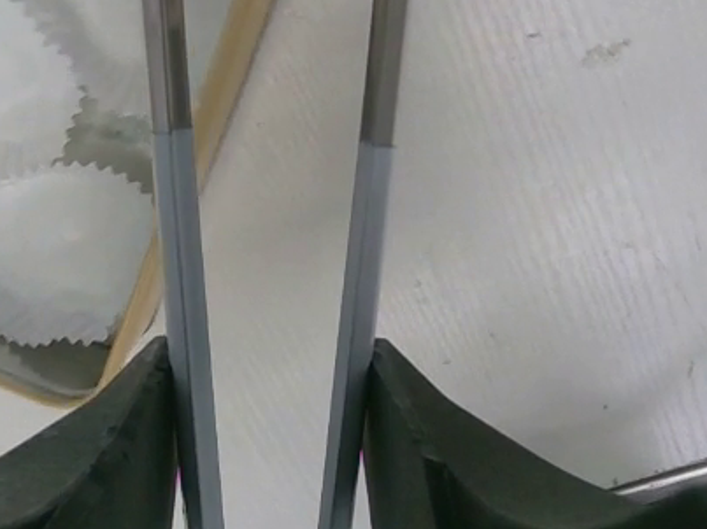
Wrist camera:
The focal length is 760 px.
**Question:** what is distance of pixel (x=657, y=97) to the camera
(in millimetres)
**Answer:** 270 millimetres

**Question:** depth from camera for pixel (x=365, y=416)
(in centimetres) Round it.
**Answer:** 13 centimetres

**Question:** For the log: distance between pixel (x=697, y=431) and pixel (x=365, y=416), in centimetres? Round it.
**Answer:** 23 centimetres

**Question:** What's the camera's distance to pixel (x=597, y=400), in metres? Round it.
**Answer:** 0.31 metres

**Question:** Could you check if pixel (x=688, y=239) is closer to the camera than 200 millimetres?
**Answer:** no

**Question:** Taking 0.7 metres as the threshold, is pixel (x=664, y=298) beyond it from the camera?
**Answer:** no

